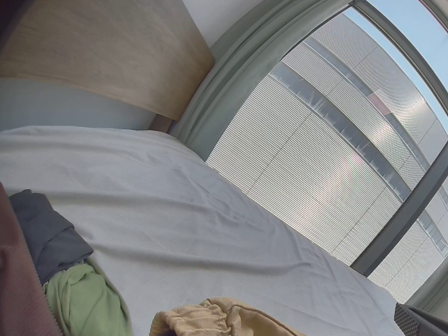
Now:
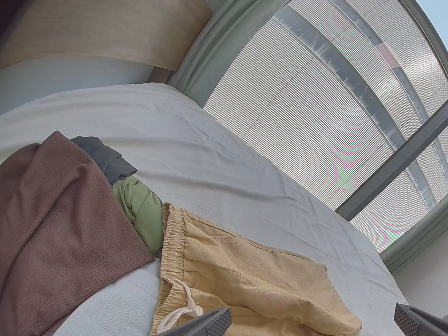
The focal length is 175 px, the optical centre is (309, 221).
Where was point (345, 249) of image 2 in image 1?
[373, 317]
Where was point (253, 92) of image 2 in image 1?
[258, 146]
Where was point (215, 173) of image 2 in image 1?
[214, 243]
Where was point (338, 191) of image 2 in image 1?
[352, 247]
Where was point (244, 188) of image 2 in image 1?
[252, 260]
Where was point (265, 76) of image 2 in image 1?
[270, 129]
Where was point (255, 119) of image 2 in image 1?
[260, 175]
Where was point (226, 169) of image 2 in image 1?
[228, 236]
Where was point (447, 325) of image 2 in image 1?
on the gripper
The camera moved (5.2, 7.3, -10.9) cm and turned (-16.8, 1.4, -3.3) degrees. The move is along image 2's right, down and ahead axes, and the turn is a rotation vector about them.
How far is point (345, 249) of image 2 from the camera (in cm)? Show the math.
Match in image 1: (373, 317)
Lens distortion: too large to triangulate
Estimated depth ≈ 87.4 cm
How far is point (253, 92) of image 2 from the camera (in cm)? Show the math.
Match in image 1: (258, 146)
Lens distortion: too large to triangulate
Estimated depth ≈ 90.6 cm
